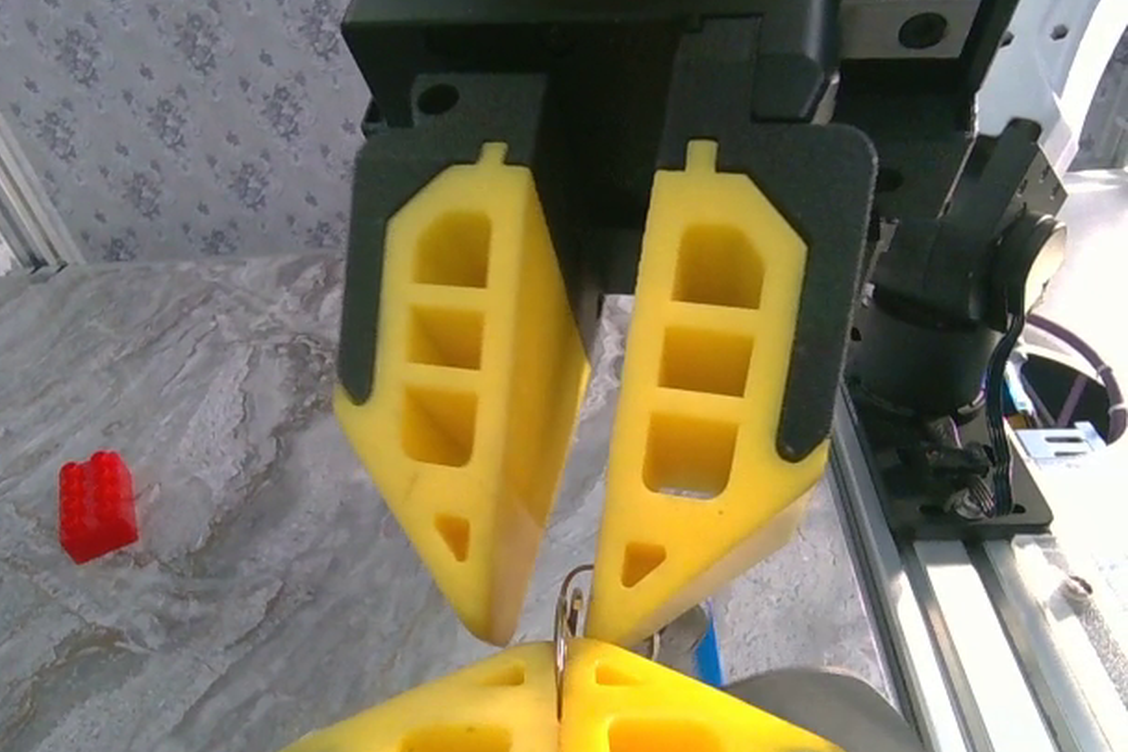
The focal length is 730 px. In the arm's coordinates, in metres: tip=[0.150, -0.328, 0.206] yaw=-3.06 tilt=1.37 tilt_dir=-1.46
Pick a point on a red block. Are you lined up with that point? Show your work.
Red block: at (97, 506)
Spot straight below the gripper: below the image
Offset right in the image ≈ -0.265 m
Offset up in the image ≈ 0.220 m
Image right, in the arm's axes = (cos(yaw), sin(yaw)) = (cos(-3.06), sin(-3.06)) = (-0.997, -0.082)
Image up, in the arm's axes = (-sin(yaw), cos(yaw)) = (0.082, -0.997)
Move = offset right * image right + offset up * image up = -0.265 * (-0.997, -0.082) + 0.220 * (0.082, -0.997) = (0.282, -0.198) m
Goal = tip + move = (0.150, -0.328) + (0.282, -0.198) = (0.432, -0.526) m
Distance to move = sqrt(0.282^2 + (-0.198)^2) = 0.345 m
Lined up (within 0.02 m)? 0.345 >= 0.02, so no
